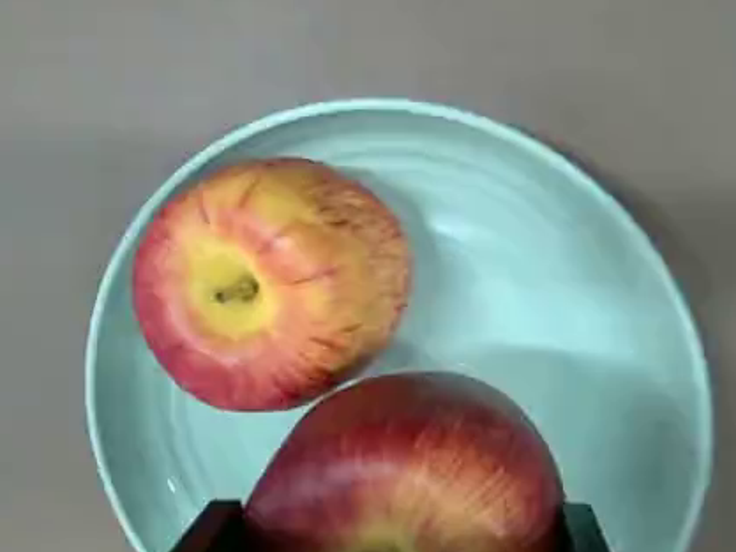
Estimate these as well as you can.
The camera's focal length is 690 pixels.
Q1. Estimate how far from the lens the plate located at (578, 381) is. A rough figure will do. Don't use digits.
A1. Two hundred nine millimetres.

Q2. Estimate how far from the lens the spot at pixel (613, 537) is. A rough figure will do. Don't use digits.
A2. Two hundred eight millimetres.

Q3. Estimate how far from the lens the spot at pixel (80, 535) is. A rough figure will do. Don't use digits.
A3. Two hundred eighty-one millimetres.

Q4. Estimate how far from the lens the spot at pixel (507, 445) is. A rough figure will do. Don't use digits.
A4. One hundred thirty-five millimetres.

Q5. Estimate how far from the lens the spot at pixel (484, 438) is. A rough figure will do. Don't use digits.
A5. One hundred thirty-four millimetres.

